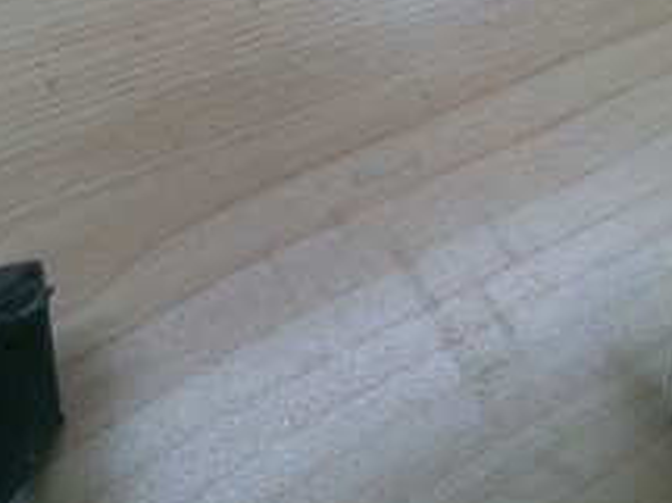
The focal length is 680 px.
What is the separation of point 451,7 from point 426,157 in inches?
1.45

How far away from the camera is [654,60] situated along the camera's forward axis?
132 mm

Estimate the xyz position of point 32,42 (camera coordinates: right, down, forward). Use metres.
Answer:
(-0.058, -0.040, 0.126)

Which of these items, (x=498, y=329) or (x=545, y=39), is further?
(x=545, y=39)

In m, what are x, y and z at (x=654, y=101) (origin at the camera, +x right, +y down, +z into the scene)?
(0.058, -0.028, 0.127)

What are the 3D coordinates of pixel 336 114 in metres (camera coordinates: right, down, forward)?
(0.000, -0.025, 0.122)

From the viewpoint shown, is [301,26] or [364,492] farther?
[301,26]

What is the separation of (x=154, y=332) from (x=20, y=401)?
2.9cm

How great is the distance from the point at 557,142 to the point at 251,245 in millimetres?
57

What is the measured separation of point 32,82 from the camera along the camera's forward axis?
0.122 metres

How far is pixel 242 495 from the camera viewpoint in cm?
9.3

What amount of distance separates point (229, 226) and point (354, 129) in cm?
2.9

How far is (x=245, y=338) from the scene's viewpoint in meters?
0.103

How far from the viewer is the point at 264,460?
0.095 m

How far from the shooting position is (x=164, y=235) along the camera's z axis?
0.109m

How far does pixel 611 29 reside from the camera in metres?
0.135

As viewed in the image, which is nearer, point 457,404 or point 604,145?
point 457,404

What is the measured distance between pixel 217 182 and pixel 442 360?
0.047 metres

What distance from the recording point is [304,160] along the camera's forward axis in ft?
0.385

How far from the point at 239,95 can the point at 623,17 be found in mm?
78

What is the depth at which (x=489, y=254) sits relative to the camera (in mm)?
111
